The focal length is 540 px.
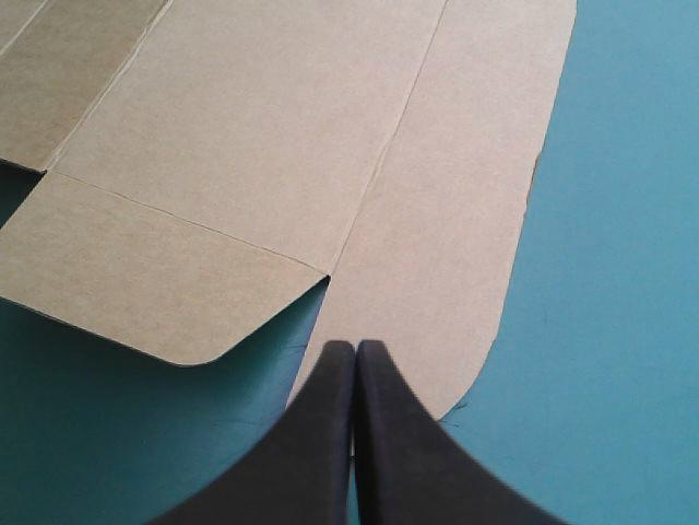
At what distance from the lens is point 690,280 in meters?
0.326

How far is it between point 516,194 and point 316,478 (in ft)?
0.968

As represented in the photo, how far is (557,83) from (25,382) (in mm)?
374

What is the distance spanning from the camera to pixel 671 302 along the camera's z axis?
0.318 metres

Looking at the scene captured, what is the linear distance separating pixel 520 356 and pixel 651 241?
120mm

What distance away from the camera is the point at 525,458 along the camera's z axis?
0.895 ft

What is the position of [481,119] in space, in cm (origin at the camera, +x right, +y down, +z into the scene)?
(8.8, -7.8, 35.8)

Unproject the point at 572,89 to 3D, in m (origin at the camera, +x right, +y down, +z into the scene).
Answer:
(0.159, -0.104, 0.384)

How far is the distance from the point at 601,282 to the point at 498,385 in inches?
3.63

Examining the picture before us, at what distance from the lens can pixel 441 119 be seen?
1.167 feet

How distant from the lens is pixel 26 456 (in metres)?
0.268

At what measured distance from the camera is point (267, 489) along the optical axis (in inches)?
2.59

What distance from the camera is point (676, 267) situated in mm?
329

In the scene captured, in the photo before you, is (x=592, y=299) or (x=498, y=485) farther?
(x=592, y=299)

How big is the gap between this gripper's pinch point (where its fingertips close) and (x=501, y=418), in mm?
187

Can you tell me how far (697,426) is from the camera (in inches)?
11.16

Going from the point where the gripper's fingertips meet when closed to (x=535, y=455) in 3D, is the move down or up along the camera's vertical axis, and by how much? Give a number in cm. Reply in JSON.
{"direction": "down", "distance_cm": 7.8}

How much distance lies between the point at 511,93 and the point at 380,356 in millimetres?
305

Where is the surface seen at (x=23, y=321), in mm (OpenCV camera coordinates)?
(-177, 46, 297)

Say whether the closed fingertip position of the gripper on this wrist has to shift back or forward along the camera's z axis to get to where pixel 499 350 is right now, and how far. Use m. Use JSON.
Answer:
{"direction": "forward", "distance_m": 0.173}

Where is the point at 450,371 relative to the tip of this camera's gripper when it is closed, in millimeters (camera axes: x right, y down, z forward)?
(53, 39, 163)

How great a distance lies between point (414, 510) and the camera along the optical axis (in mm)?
62

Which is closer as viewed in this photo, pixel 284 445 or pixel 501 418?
pixel 284 445

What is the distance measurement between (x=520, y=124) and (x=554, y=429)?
7.52 inches
